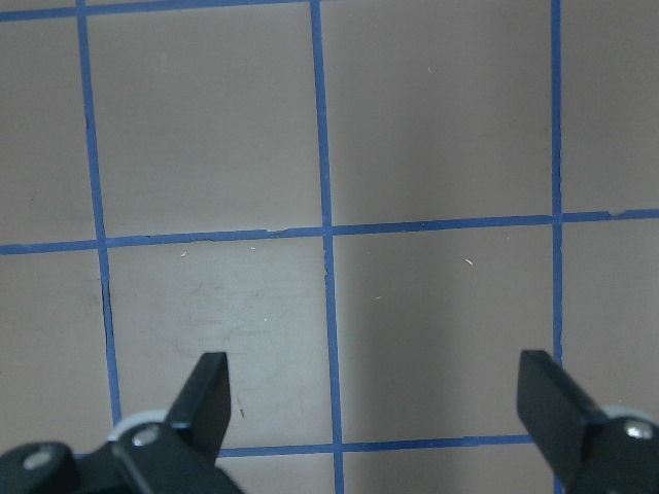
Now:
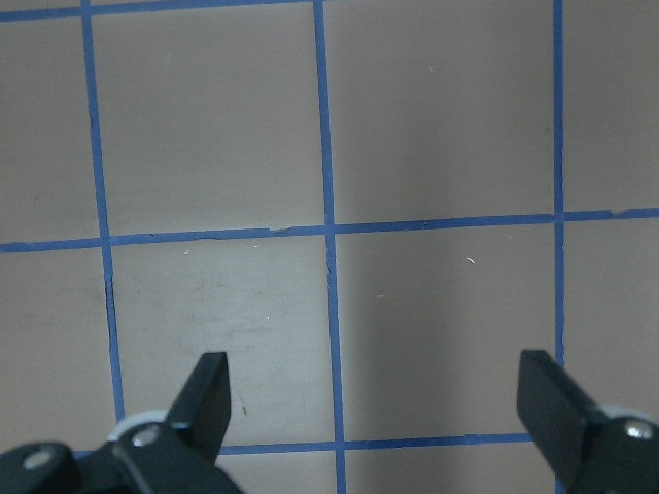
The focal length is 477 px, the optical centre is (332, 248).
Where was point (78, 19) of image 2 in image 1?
[73, 19]
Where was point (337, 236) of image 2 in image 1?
[335, 237]
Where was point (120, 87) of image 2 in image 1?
[116, 88]
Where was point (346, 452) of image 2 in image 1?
[344, 454]
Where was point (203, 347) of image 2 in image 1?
[200, 349]
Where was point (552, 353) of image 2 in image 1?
[551, 354]
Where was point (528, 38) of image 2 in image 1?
[526, 38]
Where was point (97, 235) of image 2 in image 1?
[93, 237]
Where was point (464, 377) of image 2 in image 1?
[463, 378]
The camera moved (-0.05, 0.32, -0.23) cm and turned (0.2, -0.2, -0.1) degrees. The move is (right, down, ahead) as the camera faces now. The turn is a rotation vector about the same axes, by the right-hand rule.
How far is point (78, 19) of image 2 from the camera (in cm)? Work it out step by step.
Same point in image 1: (73, 19)
Lens distortion: small
Without the rotation = (73, 19) rotated by (-0.2, 0.2, 0.1) degrees = (76, 21)
Disparity in x = 76 - 78 = -2 px, too small to triangulate
Estimated depth ~ 49.5 cm
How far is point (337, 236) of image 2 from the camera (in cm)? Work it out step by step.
Same point in image 1: (335, 237)
Lens distortion: small
Without the rotation = (335, 237) rotated by (-0.2, 0.2, 0.1) degrees = (337, 239)
Disparity in y = 239 - 236 = 3 px, too small to triangulate
Estimated depth ~ 50.5 cm
